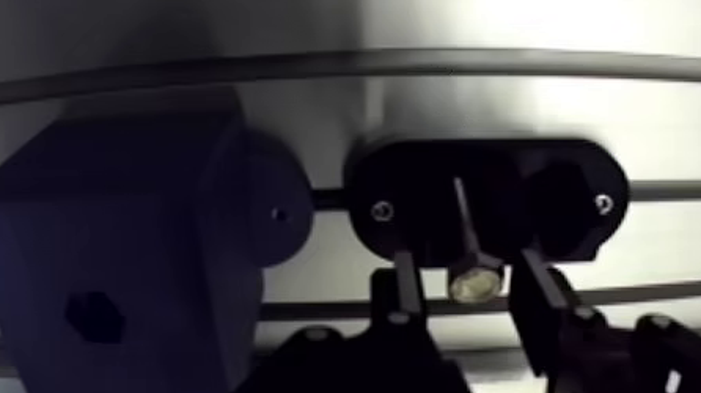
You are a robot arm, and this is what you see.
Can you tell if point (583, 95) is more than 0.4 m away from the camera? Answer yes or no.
No
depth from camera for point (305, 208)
~0.211 m
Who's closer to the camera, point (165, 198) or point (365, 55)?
Point (165, 198)
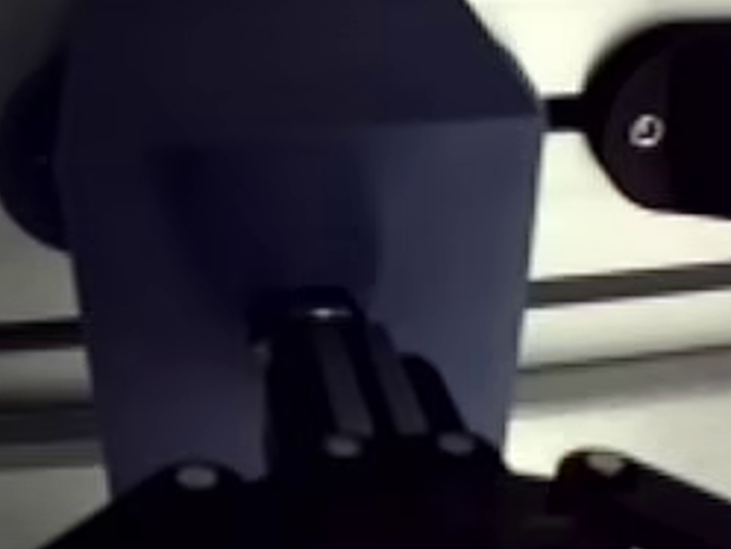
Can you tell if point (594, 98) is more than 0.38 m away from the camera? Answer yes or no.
No
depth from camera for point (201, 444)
~0.195 m
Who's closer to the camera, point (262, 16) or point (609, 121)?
Point (262, 16)
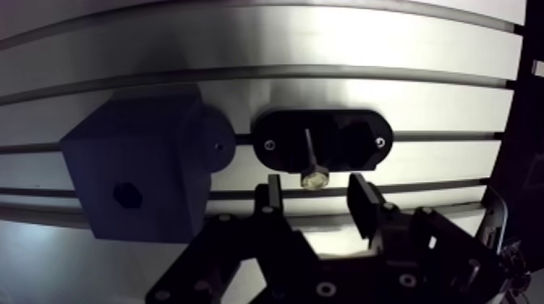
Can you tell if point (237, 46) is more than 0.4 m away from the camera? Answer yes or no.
No
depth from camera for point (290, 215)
~0.262 m
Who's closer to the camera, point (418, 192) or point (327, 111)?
Point (327, 111)
